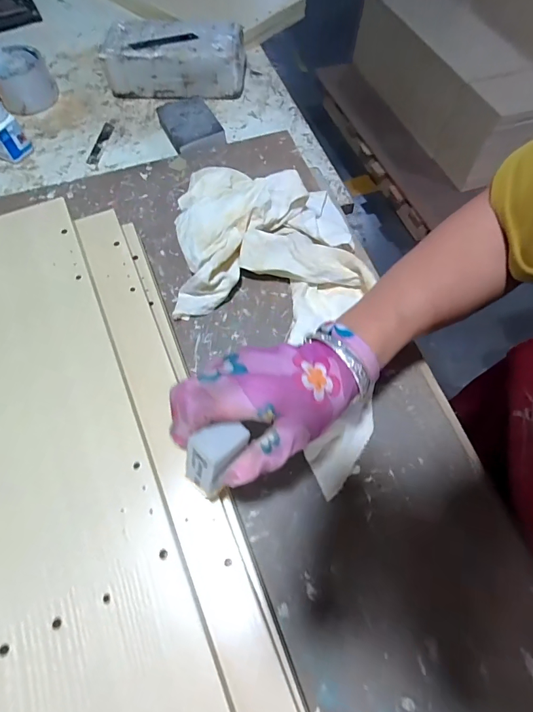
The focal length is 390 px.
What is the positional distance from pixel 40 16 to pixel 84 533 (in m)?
0.996

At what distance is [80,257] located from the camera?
38.7 cm

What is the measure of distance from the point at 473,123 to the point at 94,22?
1246 mm

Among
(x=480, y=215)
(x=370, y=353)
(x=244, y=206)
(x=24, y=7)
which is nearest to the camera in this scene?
(x=370, y=353)

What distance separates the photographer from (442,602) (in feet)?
0.998

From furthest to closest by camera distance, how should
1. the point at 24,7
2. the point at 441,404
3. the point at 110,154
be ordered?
the point at 24,7, the point at 110,154, the point at 441,404

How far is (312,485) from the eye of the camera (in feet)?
1.121

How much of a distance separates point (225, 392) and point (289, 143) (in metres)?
0.459

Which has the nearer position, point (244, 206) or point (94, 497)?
point (94, 497)

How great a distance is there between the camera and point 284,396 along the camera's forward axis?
0.799 feet

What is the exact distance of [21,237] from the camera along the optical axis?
40.0cm

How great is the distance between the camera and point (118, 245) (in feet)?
1.357

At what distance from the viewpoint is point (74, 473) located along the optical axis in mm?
296

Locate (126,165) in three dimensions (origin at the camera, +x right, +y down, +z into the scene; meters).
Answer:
(-0.200, -0.270, 0.560)

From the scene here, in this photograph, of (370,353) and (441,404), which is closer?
(370,353)

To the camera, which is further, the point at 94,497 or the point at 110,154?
the point at 110,154

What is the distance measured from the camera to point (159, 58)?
23.28 inches

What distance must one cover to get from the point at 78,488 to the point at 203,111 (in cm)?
54.2

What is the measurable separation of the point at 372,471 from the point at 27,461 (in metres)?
0.281

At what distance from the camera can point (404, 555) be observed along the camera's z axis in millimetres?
317

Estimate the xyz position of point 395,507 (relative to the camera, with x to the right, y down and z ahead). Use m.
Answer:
(0.109, 0.128, 0.333)

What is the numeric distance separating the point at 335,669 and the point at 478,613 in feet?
0.381

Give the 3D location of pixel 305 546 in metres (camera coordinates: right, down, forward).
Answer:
(0.032, 0.156, 0.323)
